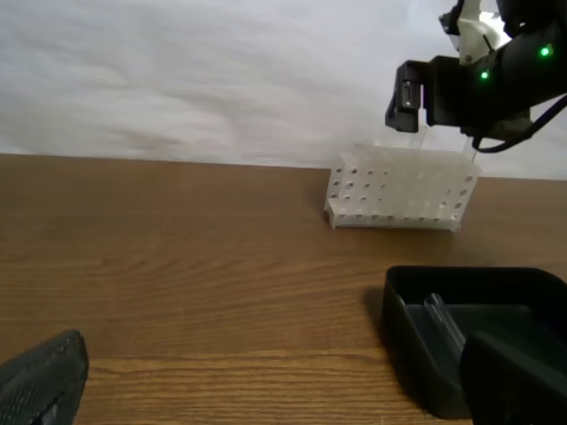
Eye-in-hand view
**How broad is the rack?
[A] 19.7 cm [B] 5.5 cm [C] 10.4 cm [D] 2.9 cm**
C

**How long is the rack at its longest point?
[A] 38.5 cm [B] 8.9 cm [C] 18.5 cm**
C

